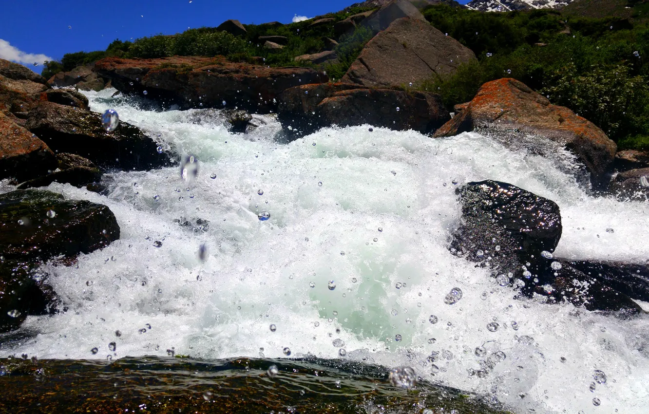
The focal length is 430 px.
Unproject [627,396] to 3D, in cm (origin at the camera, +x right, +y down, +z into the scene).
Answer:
(207, 130, 297)

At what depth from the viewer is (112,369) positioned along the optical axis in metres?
2.42

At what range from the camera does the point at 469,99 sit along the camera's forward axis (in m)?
10.4

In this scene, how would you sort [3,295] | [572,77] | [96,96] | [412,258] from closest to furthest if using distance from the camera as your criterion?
[3,295] → [412,258] → [572,77] → [96,96]

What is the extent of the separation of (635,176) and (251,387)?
731 cm

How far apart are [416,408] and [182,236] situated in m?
3.77

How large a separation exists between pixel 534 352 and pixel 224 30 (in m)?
19.9

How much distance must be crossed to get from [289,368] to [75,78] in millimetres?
20407

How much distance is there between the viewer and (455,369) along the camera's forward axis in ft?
9.80

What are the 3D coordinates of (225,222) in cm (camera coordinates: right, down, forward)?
(-129, 21, 565)

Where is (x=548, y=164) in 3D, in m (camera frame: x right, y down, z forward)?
(3.66, -0.69, 7.09)

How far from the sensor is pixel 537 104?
26.8 ft

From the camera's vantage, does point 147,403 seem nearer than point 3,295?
Yes

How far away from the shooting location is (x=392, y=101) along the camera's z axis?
30.2ft

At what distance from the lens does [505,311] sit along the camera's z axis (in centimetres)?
378

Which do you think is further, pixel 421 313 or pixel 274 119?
pixel 274 119

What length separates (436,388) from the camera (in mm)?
2566

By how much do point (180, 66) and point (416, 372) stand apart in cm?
1079

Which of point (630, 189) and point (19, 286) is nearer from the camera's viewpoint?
point (19, 286)

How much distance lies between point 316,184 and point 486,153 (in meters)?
2.97

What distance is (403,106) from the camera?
930 cm

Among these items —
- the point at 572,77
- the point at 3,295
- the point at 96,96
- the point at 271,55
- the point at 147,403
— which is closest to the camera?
the point at 147,403

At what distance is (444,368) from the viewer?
9.81 feet
